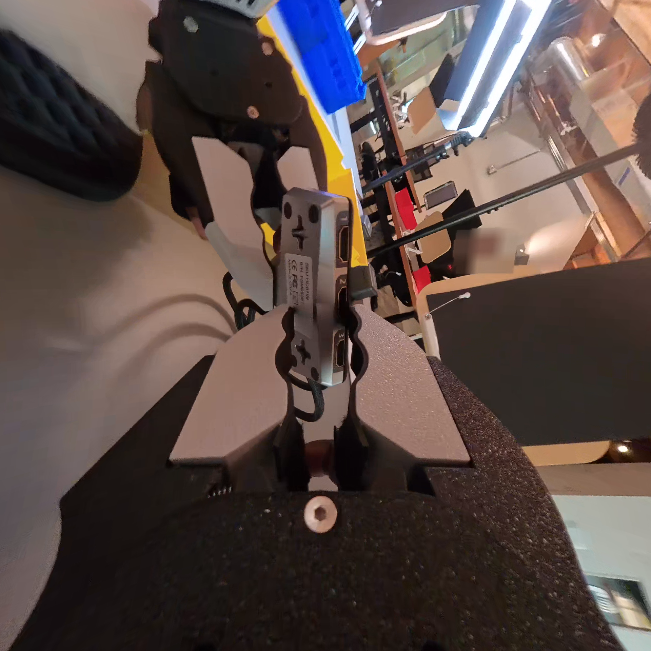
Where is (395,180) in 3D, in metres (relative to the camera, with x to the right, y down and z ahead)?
(0.647, -1.342, 2.523)

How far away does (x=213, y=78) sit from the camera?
136 millimetres

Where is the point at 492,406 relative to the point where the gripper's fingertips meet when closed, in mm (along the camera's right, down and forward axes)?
(284, 146, 318)

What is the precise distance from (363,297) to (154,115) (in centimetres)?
55.8

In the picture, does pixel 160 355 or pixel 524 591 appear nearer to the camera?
pixel 524 591

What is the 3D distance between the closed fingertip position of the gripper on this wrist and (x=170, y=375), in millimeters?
150

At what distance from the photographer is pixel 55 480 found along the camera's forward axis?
147 mm

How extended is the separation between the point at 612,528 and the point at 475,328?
4704mm

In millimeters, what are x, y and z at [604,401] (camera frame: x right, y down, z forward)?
(441, 121, 432)

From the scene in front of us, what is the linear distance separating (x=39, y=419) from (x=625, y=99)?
4.563 m

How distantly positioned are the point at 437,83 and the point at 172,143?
10.122 ft

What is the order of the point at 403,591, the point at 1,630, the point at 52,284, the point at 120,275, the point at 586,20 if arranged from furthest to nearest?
the point at 586,20, the point at 120,275, the point at 52,284, the point at 1,630, the point at 403,591

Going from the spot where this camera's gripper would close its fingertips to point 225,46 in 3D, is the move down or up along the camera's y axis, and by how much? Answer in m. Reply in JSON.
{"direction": "up", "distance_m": 0.135}

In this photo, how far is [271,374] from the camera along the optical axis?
0.086 meters

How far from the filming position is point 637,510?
122.88 inches

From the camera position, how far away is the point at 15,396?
0.465 feet

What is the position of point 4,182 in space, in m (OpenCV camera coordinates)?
(-0.186, -0.083, 0.158)

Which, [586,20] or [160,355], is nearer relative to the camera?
[160,355]

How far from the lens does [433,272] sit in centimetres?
225.3

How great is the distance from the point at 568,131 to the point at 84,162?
5059 millimetres

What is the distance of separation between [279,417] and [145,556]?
0.035 meters

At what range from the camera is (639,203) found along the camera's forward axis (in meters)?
2.557

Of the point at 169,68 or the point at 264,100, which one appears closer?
the point at 169,68

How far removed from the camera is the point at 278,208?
173 millimetres

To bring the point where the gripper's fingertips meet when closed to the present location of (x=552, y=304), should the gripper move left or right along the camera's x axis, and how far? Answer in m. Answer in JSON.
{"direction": "right", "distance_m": 0.407}

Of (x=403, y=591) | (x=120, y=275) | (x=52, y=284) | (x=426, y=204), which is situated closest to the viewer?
(x=403, y=591)

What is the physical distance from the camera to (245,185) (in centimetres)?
14.6
